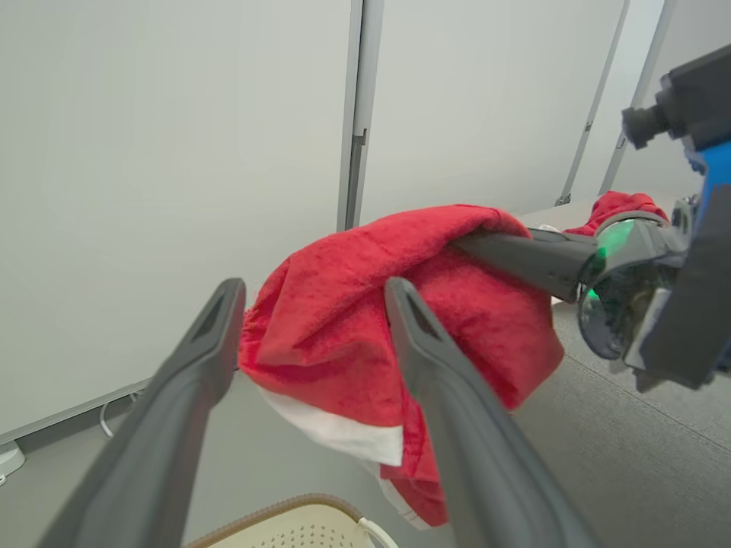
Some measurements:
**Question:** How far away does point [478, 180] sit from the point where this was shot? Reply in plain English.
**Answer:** It's roughly 110.7cm from the lens.

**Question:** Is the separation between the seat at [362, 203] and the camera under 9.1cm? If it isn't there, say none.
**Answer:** none

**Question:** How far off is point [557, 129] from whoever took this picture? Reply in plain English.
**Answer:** It's 125.9cm away.

